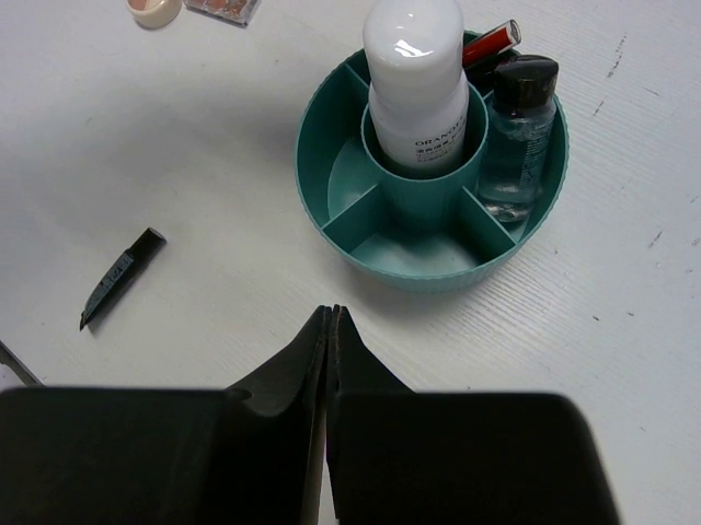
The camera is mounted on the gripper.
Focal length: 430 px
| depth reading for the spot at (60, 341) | 36.2 cm |
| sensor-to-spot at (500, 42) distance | 22.8 cm |
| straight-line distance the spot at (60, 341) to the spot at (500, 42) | 39.9 cm |
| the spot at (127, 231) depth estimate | 37.0 cm |
